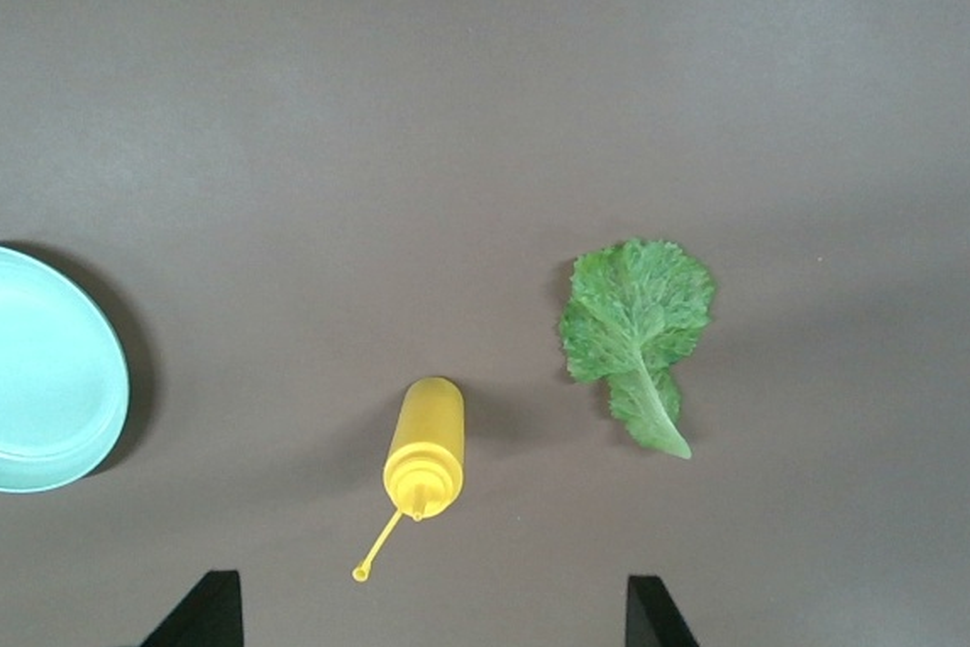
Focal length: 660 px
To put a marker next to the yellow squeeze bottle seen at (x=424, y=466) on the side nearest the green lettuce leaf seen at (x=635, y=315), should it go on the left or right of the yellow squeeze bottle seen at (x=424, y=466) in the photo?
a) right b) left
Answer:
a
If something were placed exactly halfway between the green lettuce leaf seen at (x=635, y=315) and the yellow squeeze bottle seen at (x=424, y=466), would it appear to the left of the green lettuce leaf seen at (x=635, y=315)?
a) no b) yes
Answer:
b
